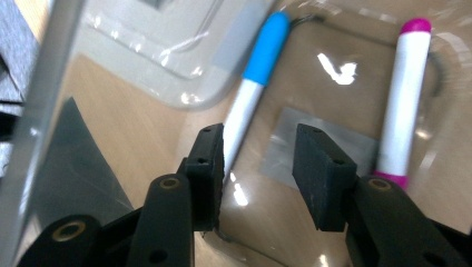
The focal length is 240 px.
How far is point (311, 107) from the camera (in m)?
0.166
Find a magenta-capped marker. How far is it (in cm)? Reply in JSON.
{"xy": [406, 95], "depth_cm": 13.9}
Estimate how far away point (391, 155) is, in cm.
14.1
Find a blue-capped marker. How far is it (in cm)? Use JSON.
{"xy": [258, 71], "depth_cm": 15.7}
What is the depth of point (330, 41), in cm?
16.2
